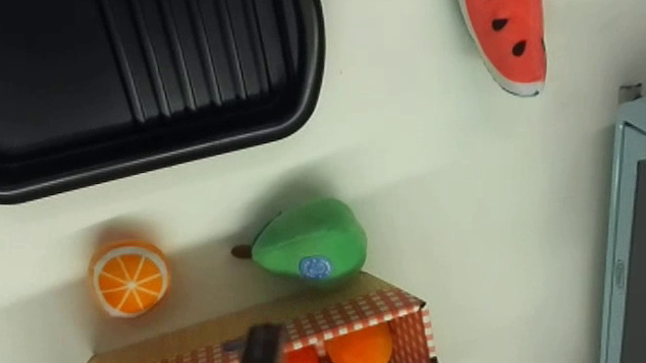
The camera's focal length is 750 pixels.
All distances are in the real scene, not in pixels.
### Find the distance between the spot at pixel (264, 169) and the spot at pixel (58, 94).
about 145 mm

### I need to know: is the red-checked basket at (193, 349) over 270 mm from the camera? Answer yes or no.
yes

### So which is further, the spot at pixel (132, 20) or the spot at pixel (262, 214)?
the spot at pixel (262, 214)

